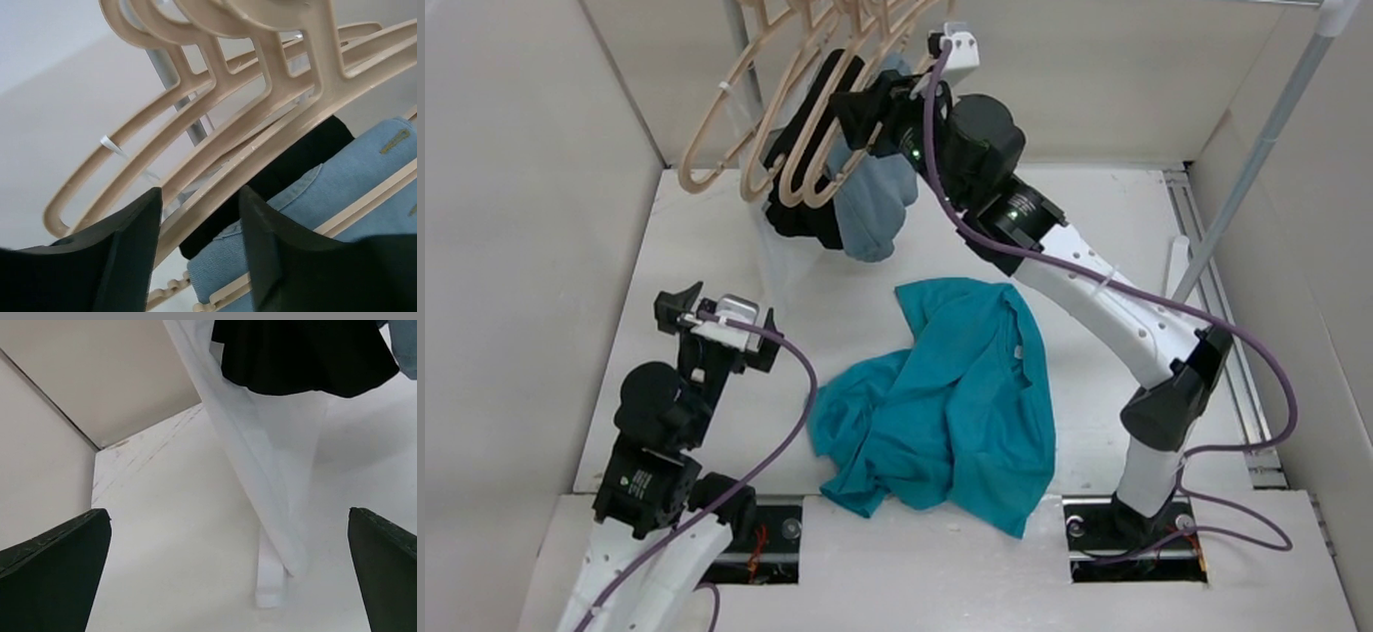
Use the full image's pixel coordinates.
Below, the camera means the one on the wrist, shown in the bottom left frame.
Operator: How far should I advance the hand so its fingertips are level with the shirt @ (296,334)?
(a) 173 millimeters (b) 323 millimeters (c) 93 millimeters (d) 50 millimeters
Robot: (a) 173 millimeters
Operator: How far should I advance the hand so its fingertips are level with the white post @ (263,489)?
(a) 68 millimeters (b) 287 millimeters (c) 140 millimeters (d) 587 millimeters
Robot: (c) 140 millimeters
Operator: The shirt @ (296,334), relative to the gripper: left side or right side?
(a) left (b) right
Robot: (b) right
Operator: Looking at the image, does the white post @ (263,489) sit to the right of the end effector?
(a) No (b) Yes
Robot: (b) Yes
